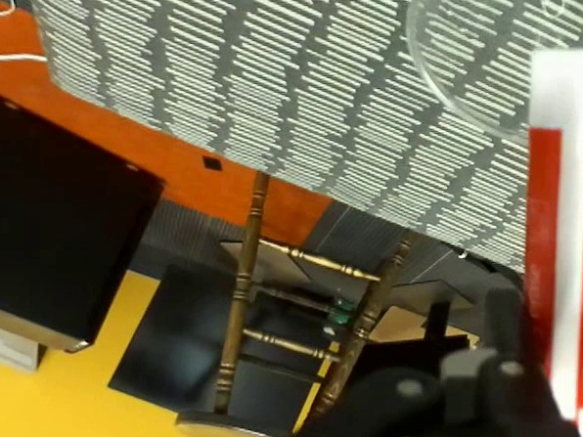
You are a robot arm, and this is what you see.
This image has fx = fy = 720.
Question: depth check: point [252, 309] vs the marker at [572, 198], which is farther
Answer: point [252, 309]

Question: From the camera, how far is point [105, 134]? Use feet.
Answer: approximately 6.2ft

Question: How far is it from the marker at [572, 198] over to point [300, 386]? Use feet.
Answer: approximately 6.1ft

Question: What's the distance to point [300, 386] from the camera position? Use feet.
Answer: approximately 6.3ft

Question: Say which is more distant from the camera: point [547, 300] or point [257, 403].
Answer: point [257, 403]

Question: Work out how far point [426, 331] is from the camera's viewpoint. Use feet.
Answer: approximately 6.6ft

